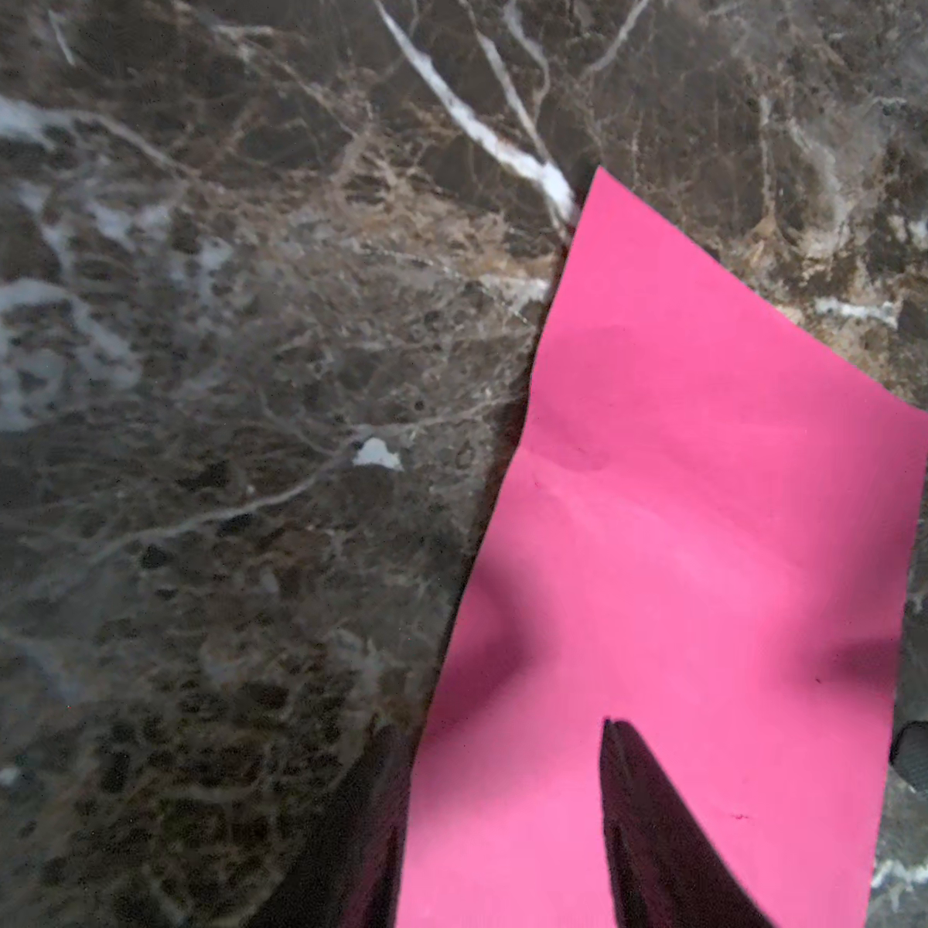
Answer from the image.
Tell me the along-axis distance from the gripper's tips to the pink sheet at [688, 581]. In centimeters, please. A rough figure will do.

4 centimeters

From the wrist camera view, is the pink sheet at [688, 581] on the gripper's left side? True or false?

false

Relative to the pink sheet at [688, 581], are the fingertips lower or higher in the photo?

lower

